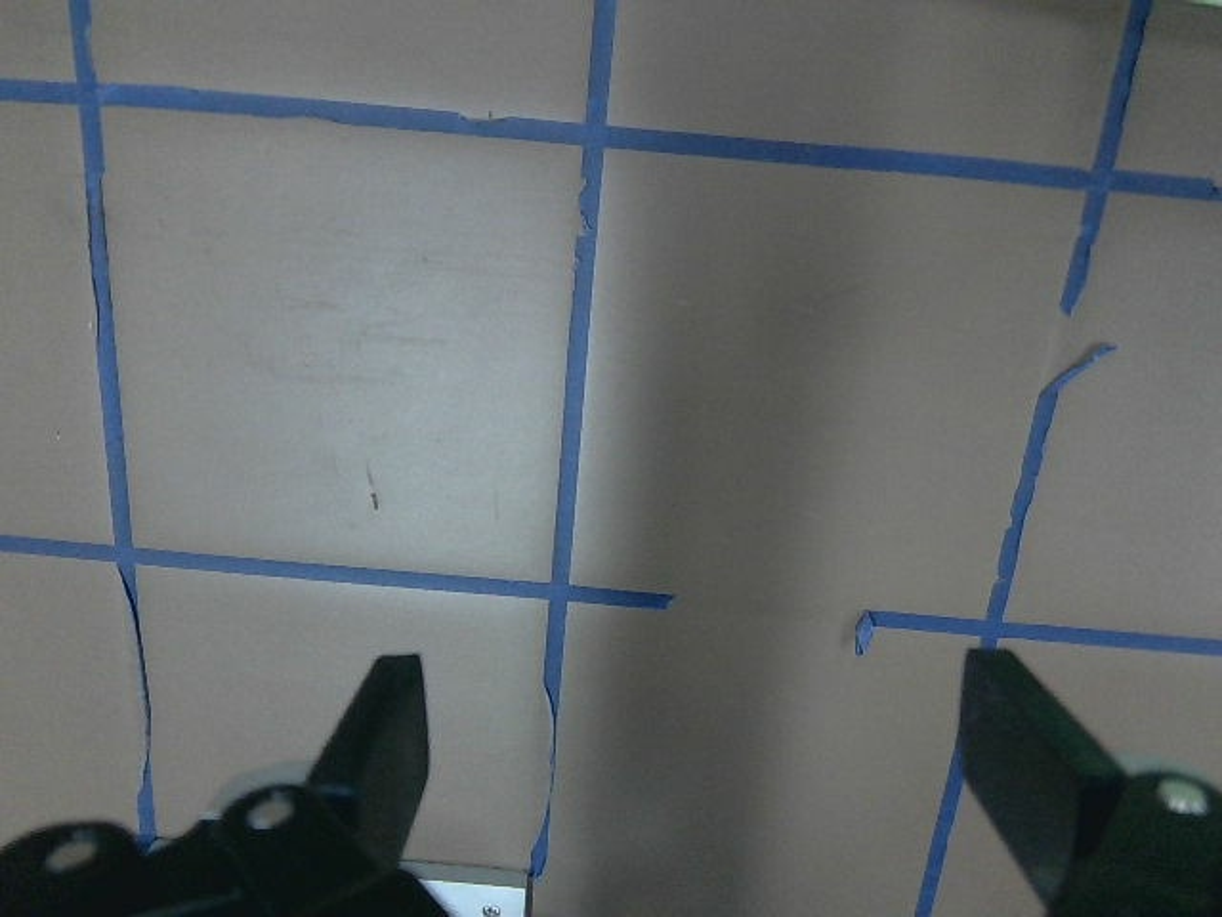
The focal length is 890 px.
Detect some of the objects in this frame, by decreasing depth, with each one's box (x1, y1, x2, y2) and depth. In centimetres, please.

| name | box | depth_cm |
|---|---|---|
| blue tape strip | [915, 743, 964, 917] | 53.2 |
| blue tape strip | [857, 609, 1222, 657] | 49.2 |
| blue tape strip | [0, 535, 116, 562] | 48.6 |
| blue tape strip | [981, 344, 1117, 648] | 45.3 |
| blue tape strip | [1111, 170, 1222, 203] | 41.9 |
| blue tape strip | [607, 126, 1090, 189] | 41.7 |
| blue tape strip | [1060, 0, 1153, 315] | 41.5 |
| blue tape strip | [0, 78, 78, 105] | 41.3 |
| blue tape strip | [99, 84, 586, 145] | 41.3 |
| blue tape strip | [531, 0, 617, 877] | 40.6 |

